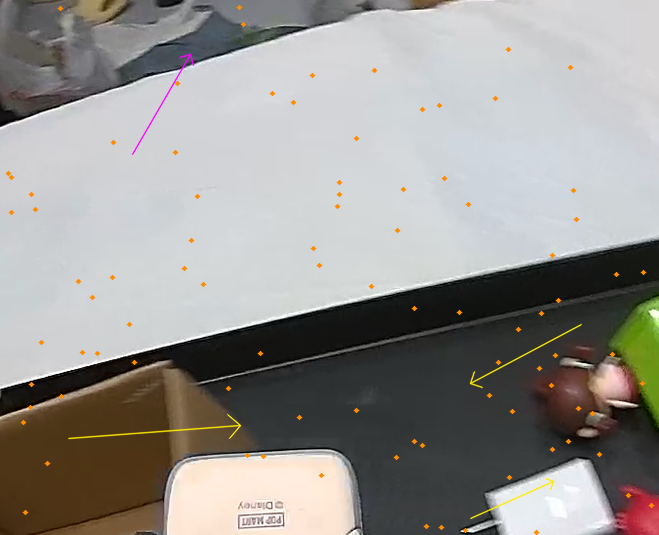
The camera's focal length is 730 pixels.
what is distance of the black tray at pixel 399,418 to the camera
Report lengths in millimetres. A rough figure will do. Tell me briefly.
Depth: 363 mm.
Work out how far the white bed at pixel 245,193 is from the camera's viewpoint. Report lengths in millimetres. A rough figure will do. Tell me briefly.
Approximately 527 mm.
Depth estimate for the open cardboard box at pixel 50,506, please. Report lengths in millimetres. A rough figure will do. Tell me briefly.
342 mm or so.
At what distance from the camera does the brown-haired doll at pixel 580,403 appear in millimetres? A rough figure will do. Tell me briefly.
Maybe 314 mm.
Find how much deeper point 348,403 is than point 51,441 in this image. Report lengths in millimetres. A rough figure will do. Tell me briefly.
Close to 65 mm.
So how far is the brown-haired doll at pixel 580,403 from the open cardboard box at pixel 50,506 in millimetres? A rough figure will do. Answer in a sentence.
They're about 268 mm apart.
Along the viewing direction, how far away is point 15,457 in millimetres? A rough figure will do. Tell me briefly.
Around 314 mm.
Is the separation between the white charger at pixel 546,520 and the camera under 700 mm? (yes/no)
yes
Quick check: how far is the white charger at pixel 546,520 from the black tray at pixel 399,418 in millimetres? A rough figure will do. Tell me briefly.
About 100 mm.
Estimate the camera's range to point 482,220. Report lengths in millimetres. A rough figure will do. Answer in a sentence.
The camera is 448 mm from point 482,220.
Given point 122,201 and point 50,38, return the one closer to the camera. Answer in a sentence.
The nearer one is point 122,201.
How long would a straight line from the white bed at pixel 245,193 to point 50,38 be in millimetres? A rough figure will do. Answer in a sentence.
That's roughly 1227 mm.
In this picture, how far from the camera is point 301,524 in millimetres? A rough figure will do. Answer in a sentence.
Point 301,524 sits about 128 mm away.
